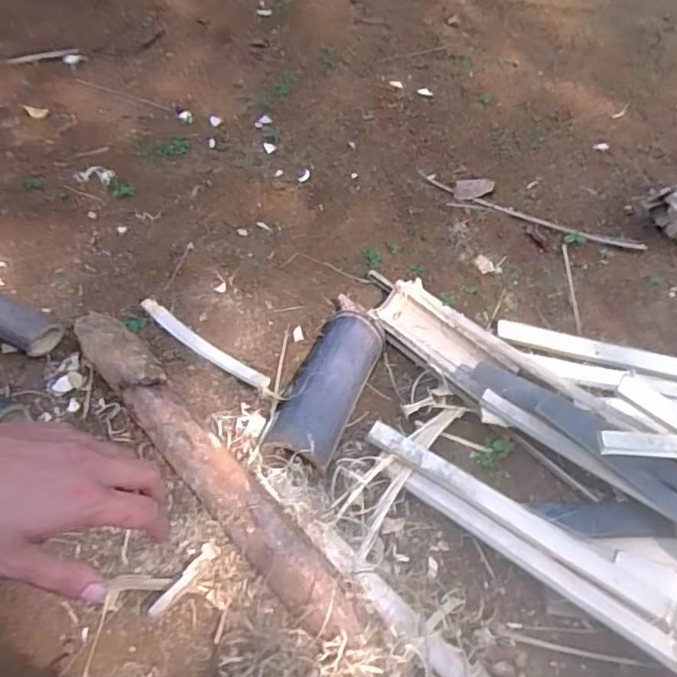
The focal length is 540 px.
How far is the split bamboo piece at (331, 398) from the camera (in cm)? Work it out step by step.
Edges: (362, 312), (295, 453)
True span ≈ 22.8 cm
Apparent span = √((362 − 295)² + (453 − 312)²) = 156 px
Distance from the camera = focal length × true span / apparent span = 540 × 22.8 / 156 = 78.9 cm
